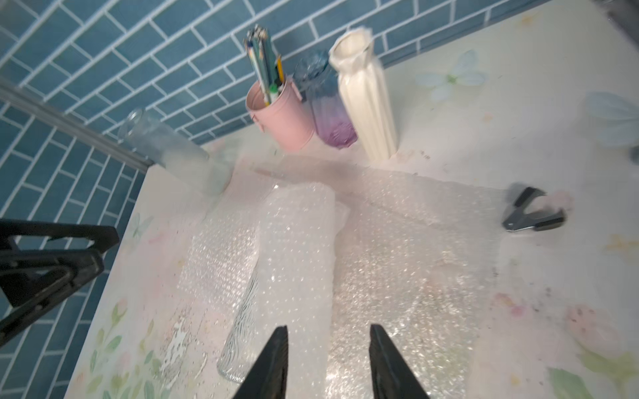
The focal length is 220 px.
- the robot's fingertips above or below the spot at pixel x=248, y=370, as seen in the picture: above
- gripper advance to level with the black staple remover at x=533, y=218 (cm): 17.8
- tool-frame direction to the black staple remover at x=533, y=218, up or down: down
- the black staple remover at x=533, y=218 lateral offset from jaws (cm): 25.6 right
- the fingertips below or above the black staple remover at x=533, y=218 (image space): below
